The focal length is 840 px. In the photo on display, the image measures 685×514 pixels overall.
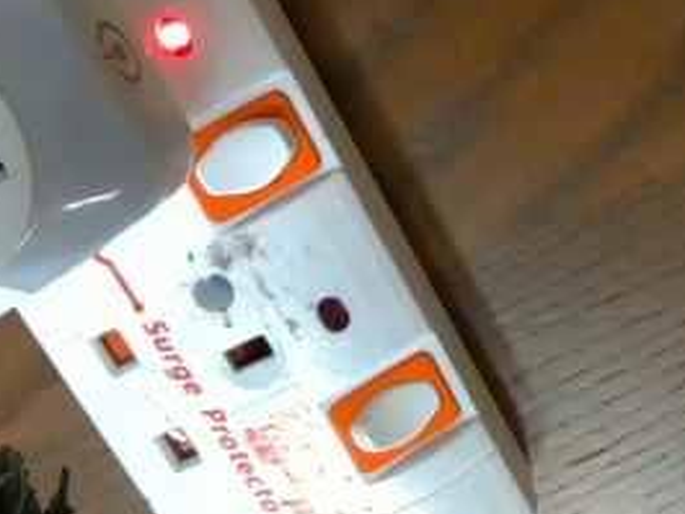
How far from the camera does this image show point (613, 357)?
0.570 ft

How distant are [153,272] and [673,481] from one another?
0.119m

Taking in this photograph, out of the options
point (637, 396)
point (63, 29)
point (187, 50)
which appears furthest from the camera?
point (637, 396)

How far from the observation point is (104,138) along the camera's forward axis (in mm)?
116

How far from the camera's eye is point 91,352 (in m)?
0.161

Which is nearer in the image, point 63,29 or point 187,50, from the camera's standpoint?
point 63,29

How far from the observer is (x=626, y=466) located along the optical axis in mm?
182

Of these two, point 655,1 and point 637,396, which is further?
point 637,396

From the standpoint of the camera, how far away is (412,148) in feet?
0.541

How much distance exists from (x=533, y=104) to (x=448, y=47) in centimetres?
2.0

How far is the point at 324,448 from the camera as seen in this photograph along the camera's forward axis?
0.527 ft

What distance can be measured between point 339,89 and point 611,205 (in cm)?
5.8

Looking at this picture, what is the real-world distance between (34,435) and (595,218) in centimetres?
13.6

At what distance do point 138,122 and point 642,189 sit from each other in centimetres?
9.7

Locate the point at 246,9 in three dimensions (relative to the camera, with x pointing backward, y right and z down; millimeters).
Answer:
(-143, -16, -42)

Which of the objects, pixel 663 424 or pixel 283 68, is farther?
pixel 663 424

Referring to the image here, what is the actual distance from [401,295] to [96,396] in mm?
61

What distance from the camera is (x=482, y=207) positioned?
0.167m

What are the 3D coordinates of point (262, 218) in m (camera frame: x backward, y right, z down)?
(-0.149, -0.014, -0.007)

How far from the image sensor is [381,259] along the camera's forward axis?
154mm

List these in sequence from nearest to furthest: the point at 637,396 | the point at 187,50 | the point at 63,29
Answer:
the point at 63,29
the point at 187,50
the point at 637,396

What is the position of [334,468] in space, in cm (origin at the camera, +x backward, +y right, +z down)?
(-16.2, -0.1, 4.0)

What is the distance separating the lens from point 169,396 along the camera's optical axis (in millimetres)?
163
